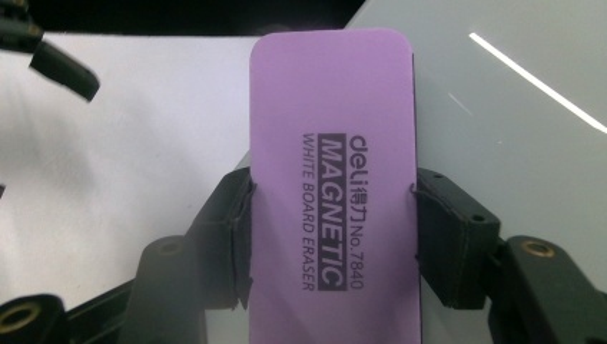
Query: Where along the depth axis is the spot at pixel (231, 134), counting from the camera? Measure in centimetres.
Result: Depth: 33.3 centimetres.
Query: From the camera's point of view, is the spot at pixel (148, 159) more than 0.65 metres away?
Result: nope
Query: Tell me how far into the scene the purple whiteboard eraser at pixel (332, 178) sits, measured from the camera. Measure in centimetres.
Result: It's about 8.8 centimetres away.
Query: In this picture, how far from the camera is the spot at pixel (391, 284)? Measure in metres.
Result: The depth is 0.086 metres.
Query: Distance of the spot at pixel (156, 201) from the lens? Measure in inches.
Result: It's 10.2 inches away.
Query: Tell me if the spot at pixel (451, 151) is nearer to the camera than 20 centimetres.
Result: yep
